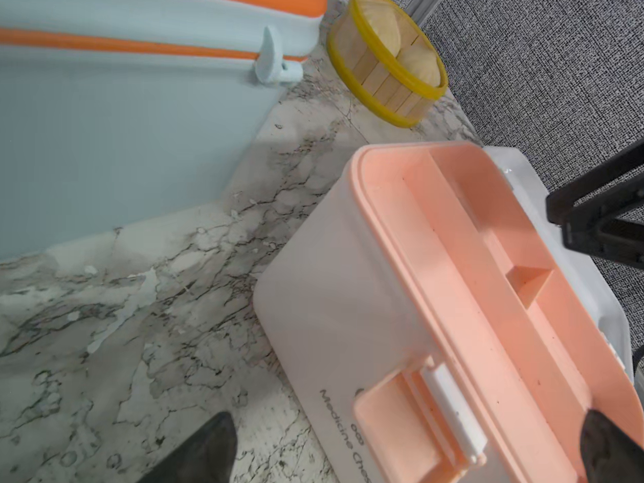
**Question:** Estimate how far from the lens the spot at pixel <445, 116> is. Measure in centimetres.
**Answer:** 55.4 centimetres

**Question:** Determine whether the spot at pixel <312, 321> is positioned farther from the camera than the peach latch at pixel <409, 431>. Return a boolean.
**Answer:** true

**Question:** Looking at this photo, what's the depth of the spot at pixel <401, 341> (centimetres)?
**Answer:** 13.6 centimetres

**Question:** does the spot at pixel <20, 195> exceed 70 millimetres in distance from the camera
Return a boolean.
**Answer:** true

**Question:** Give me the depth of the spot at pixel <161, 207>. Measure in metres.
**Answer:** 0.226 metres

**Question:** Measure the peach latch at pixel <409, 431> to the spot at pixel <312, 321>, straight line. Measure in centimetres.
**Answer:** 7.9 centimetres

